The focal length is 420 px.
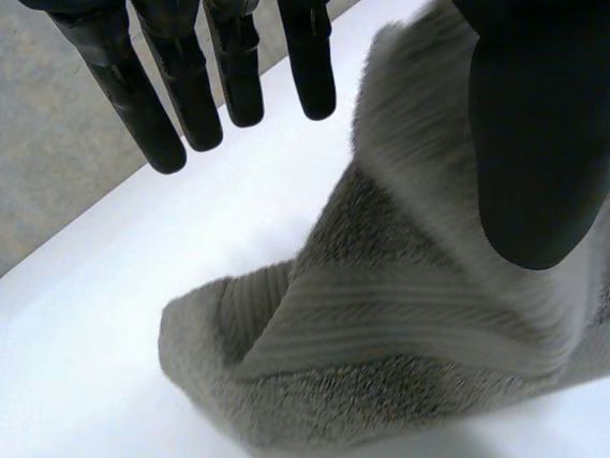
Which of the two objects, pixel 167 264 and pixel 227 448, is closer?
pixel 227 448

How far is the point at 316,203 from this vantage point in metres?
0.348

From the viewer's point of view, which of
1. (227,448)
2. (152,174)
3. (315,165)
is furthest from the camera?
(152,174)

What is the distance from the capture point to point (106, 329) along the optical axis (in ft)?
1.196

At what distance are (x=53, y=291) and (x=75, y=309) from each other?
8.2 cm

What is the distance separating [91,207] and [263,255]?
408mm

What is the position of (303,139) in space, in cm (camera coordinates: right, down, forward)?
(-0.1, -9.2, 43.6)

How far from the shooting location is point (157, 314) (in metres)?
0.343

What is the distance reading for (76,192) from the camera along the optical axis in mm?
610

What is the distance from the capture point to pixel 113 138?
0.605m

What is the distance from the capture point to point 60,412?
314 mm

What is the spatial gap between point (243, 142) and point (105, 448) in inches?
13.76

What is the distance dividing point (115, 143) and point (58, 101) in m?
0.087

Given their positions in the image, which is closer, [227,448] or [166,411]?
[227,448]

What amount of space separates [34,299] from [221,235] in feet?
0.884

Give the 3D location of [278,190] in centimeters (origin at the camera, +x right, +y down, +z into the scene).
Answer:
(-2.5, -3.6, 39.2)

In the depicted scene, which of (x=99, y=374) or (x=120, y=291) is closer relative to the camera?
(x=99, y=374)

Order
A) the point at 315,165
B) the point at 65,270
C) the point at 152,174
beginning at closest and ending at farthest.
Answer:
the point at 315,165 < the point at 65,270 < the point at 152,174

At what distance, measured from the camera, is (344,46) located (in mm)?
571

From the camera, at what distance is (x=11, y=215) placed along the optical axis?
0.583m

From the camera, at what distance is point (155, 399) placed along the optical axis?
274 millimetres

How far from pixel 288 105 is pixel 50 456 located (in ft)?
1.361

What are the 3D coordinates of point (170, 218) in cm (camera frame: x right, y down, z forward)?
(-14.6, -1.2, 46.0)
